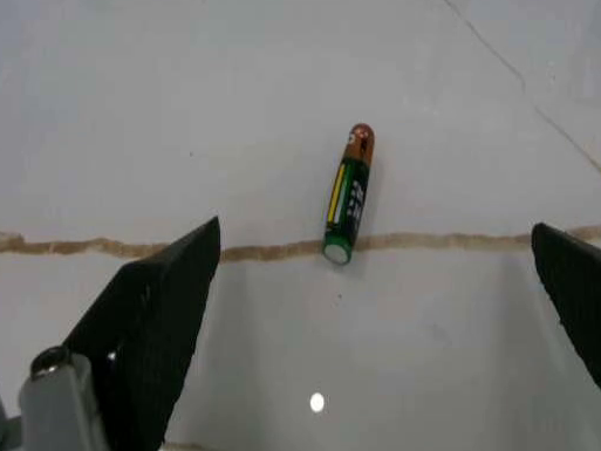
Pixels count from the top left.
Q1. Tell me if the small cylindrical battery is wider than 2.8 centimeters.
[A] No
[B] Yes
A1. A

